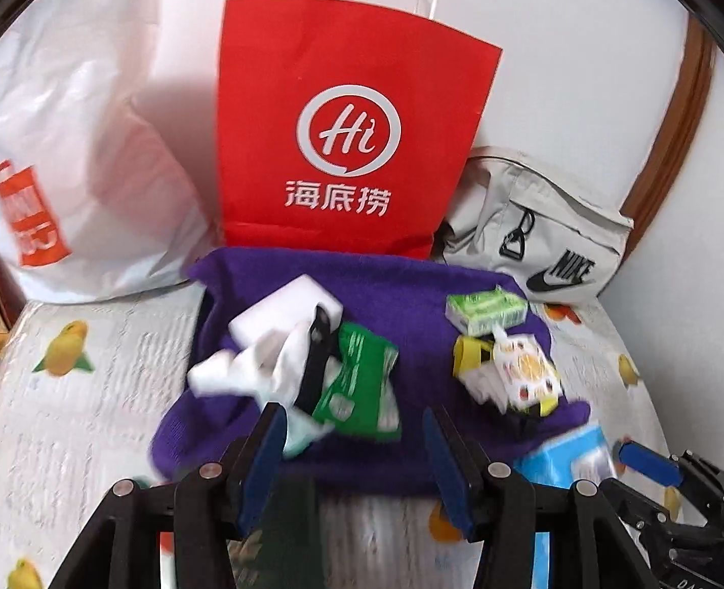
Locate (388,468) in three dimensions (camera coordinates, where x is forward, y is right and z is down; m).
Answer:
(0.172, 0.017, 0.108)

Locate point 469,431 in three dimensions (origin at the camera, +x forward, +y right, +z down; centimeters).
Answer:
(23.1, 9.1, 11.2)

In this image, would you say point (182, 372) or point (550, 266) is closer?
point (182, 372)

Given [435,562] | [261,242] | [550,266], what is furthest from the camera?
[550,266]

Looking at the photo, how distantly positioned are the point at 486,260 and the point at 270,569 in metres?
0.360

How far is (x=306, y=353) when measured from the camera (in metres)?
0.201

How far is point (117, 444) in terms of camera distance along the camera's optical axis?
0.160 m

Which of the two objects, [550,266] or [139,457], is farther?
[550,266]

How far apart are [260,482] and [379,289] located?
26.4 centimetres

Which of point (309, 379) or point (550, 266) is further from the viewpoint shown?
point (550, 266)

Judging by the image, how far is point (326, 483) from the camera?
159 mm

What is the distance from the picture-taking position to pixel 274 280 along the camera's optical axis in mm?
293

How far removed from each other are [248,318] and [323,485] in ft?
0.434

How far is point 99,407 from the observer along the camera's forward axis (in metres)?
0.174

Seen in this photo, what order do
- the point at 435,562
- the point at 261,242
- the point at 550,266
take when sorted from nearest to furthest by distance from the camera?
the point at 435,562, the point at 261,242, the point at 550,266

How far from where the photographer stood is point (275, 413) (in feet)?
0.330

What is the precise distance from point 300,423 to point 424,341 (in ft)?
0.521

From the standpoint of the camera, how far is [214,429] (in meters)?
0.181

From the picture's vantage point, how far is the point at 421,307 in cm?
32.7

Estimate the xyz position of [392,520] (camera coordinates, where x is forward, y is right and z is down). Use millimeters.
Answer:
(176, 23, 158)

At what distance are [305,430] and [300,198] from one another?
20.1 centimetres

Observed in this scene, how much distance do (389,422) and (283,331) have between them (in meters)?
0.098

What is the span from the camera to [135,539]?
4.0 cm
